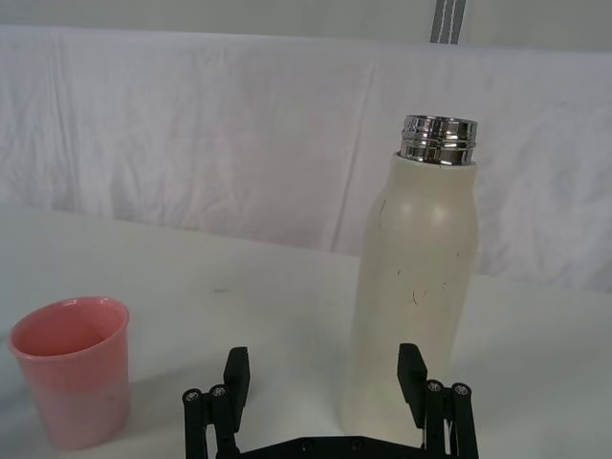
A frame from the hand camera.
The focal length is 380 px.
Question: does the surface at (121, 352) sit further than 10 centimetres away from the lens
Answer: Yep

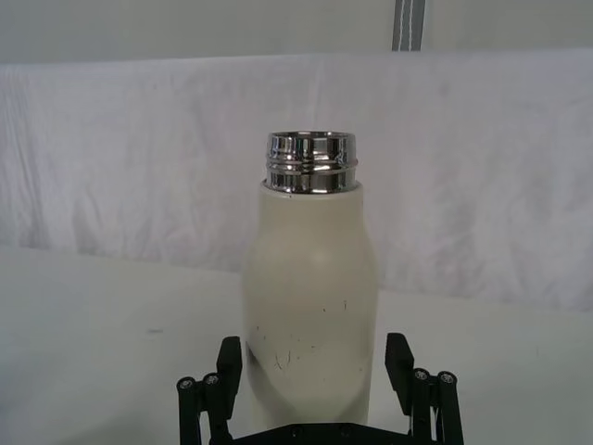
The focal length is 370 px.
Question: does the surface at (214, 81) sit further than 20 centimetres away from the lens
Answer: Yep

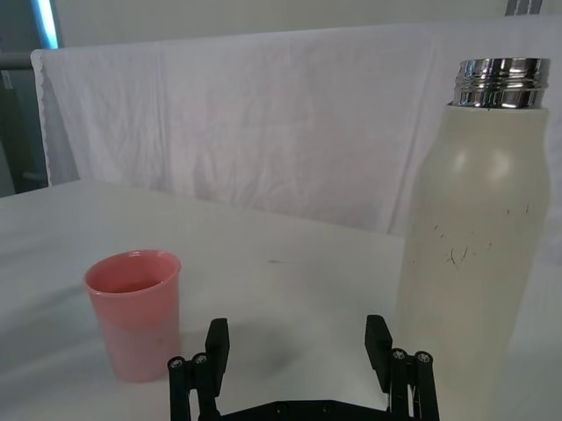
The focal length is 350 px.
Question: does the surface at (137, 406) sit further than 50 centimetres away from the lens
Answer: Nope

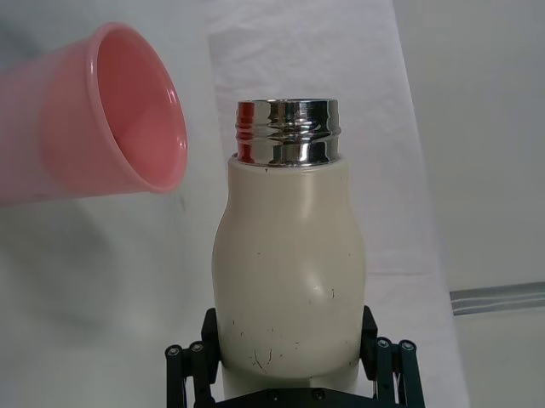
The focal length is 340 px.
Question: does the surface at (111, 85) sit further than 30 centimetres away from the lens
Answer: Nope

